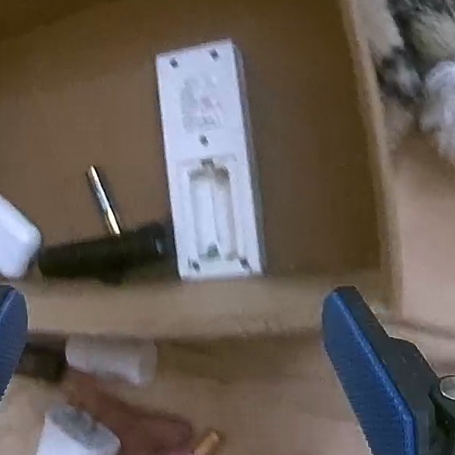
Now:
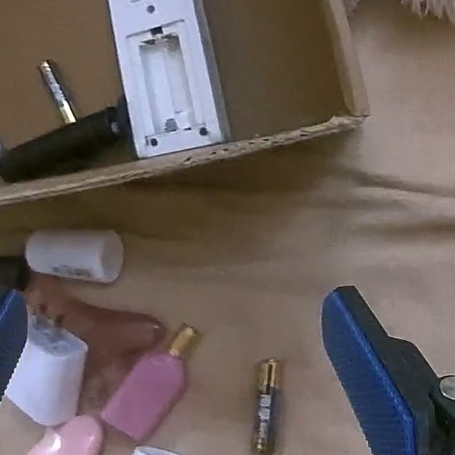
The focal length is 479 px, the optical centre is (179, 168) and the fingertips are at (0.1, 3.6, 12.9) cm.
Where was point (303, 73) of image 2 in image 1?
[343, 217]
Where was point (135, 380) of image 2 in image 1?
out of view
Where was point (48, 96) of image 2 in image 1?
[93, 202]
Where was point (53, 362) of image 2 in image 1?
out of view
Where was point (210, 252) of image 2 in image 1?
[239, 369]
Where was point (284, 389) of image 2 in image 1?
out of view
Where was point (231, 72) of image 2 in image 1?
[274, 207]
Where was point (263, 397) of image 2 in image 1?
out of view
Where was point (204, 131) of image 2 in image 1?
[245, 263]
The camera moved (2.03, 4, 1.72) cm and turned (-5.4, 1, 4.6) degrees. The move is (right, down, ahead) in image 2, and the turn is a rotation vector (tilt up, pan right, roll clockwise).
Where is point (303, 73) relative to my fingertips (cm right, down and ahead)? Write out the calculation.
Same point in image 1: (343, 217)
Lens distortion: small
Without the rotation = (343, 217) rotated by (5.4, -1, -4.6) degrees = (335, 159)
Disparity in y = 159 - 73 = 86 px
Pixels from centre = 159 - 168 = -9 px
Depth = (focal length * move down - pixels from centre * move ahead) / disparity = (479 * 4 - (-9) * 1.72) / 86 = (1916 - (-15.48)) / 86 = 1931.48 / 86 = 22.5 cm
Right of the camera ~ 6.1 cm
Down from the camera ~ -4.7 cm
Offset = (right, down, depth) - fingertips = (6.1, -4.7, 22.5) - (0.1, 3.6, 12.9) = (6.0, -8.3, 9.6) cm
Between the fingers? no
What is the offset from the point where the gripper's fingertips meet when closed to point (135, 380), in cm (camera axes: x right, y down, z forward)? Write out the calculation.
Same point in image 1: out of view, so can't triangulate
Estimated depth ~ 20.6 cm
Right of the camera ~ -2.0 cm
Down from the camera ~ 9.8 cm
Offset = (right, down, depth) - fingertips = (-2.0, 9.8, 20.6) - (0.1, 3.6, 12.9) = (-2.1, 6.2, 7.7) cm
Between the fingers? no
